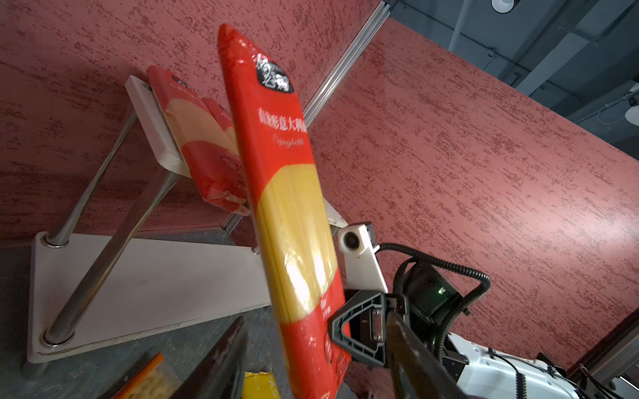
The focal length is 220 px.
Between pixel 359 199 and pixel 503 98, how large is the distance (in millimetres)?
502

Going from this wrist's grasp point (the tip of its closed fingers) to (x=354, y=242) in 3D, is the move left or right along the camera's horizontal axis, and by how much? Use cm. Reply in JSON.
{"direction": "right", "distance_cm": 4.7}

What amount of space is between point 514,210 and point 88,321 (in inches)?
37.12

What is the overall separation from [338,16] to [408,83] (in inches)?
11.53

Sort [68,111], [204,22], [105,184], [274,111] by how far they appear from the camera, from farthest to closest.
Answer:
[105,184] > [204,22] > [68,111] > [274,111]

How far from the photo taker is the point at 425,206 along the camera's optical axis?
27.70 inches

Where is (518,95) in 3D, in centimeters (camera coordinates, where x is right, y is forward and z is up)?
(58.0, 64.7, 27.7)

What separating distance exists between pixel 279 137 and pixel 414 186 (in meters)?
0.633

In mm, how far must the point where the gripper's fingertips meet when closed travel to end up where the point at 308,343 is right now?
82

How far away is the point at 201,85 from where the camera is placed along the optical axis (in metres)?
0.467

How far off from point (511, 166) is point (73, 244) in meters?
1.015

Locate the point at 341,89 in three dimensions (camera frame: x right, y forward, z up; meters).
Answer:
(0.088, 0.812, 0.367)

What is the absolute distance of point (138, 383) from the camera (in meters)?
0.328

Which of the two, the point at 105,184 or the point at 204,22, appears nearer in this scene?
the point at 204,22

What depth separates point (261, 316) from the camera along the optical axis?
0.649 m

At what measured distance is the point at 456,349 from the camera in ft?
1.039

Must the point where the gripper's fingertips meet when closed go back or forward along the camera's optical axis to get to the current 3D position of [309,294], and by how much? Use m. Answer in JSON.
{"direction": "forward", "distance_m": 0.081}

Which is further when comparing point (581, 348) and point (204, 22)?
point (581, 348)

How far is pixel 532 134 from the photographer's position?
631mm

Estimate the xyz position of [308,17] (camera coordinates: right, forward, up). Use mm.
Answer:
(-22, 558, 421)

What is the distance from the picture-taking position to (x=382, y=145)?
2.476ft

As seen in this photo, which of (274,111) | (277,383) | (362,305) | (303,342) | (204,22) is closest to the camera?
(303,342)

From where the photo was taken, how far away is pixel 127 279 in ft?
1.305

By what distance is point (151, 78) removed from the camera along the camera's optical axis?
0.321 meters

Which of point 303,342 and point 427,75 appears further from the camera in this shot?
point 427,75

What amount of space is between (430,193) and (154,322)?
0.737 metres

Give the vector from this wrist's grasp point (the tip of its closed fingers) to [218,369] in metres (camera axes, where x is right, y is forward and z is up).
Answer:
(-0.029, -0.027, 0.003)
